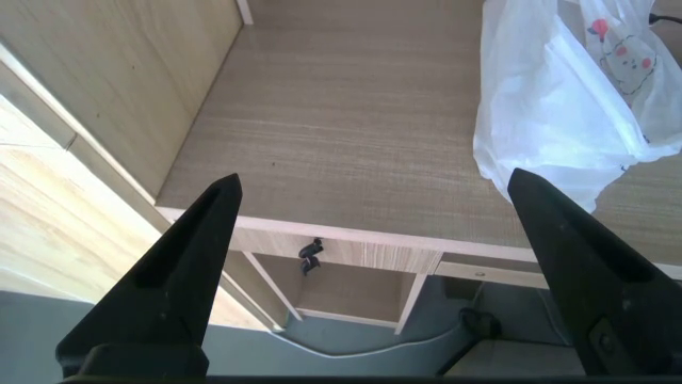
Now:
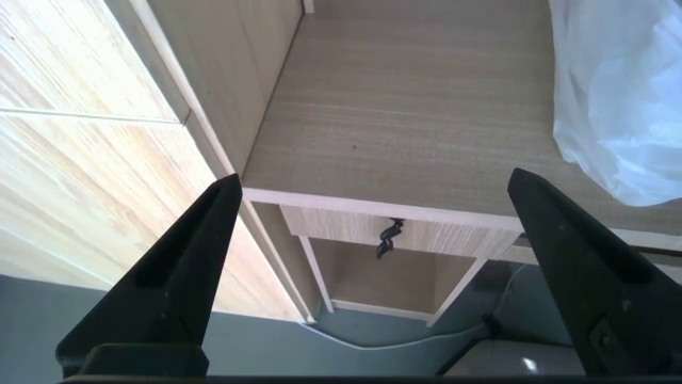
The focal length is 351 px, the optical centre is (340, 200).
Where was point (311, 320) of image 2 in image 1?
[279, 328]
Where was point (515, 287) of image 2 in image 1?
[485, 293]
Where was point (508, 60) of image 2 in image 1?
[441, 72]
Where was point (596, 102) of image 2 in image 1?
[498, 121]
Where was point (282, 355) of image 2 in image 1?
[250, 364]
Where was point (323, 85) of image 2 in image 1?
[252, 100]
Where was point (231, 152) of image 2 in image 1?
[139, 171]
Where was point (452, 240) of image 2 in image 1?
[382, 256]
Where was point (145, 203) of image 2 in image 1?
[66, 221]
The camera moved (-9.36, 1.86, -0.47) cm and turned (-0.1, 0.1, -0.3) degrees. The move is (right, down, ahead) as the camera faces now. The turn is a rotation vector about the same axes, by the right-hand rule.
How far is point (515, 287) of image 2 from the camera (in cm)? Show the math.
Same point in image 1: (485, 293)
Lens distortion: small
Corrected for the turn = (485, 293) rotated by (0.1, -0.1, 0.3) degrees = (484, 293)
Shift in x = 484 − 515 = -31 px
Pixels from centre = 484 − 340 = 144 px
Depth = (focal length × move right − pixels from centre × move ahead) / shift = (351 × (-9.36) − 144 × (-0.47)) / (-31) = (-3285.36 − (-67.68)) / (-31) = -3217.68 / (-31) = 103.8 cm
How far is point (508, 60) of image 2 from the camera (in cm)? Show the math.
Same point in image 1: (441, 72)
Lens distortion: small
Corrected for the turn = (441, 72) rotated by (0.1, -0.1, 0.3) degrees = (441, 72)
Shift in x = 441 − 508 = -67 px
Pixels from centre = 441 − 340 = 101 px
Depth = (focal length × move right − pixels from centre × move ahead) / shift = (351 × (-9.36) − 101 × (-0.47)) / (-67) = (-3285.36 − (-47.47)) / (-67) = -3237.89 / (-67) = 48.3 cm
